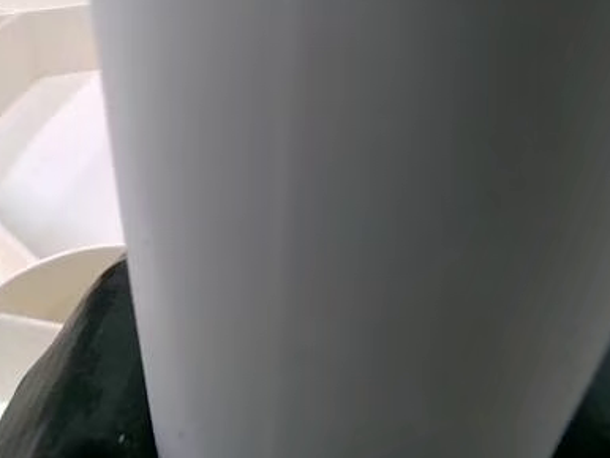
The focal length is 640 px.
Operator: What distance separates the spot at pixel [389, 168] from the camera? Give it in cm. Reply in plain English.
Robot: Maybe 4.9 cm.
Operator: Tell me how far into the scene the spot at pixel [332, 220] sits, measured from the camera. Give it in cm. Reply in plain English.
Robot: That's 5.2 cm.
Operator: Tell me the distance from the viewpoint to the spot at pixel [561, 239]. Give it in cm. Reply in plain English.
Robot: Close to 5.4 cm.
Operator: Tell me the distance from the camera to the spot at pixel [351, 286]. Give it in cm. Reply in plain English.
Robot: 5.5 cm from the camera.
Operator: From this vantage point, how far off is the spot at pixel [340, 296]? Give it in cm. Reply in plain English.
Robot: Around 5.6 cm.
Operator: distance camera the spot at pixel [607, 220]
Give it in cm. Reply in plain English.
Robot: I'd say 5.5 cm.
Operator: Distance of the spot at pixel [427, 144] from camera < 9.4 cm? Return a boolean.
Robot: true
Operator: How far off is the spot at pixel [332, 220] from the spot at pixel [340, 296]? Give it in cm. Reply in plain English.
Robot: ~0.8 cm
